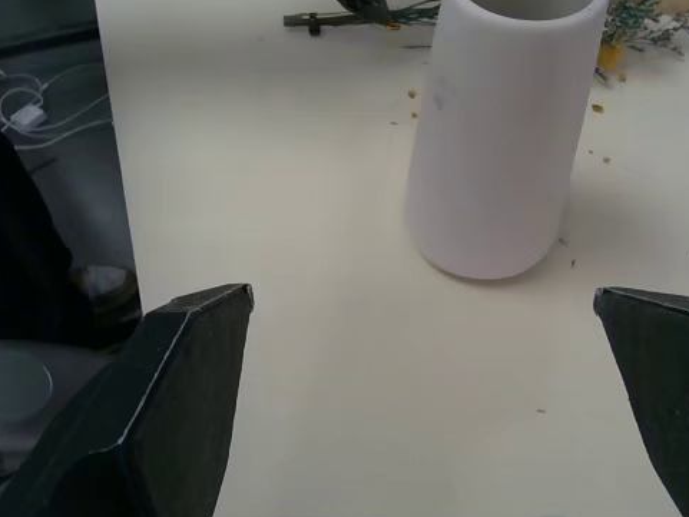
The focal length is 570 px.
[request] Is point x=174, y=215 at less than 0.5 meters from the camera? (Y/N)
[reply] Y
[request] In the actual world, point x=516, y=317 is how far from the cone vase located at x=509, y=175?
[reply] 0.083 meters
[request] Which is the more distant of point x=378, y=53 and the cone vase located at x=509, y=175?
[reply] point x=378, y=53
[request] Does point x=516, y=317 or point x=43, y=437 sit farther from the camera?
[reply] point x=516, y=317
[request] Find the distance between point x=659, y=385 and the camera.
[reply] 0.081 meters
[request] Which one is more in the foreground, point x=142, y=106 or point x=118, y=285?
[reply] point x=142, y=106
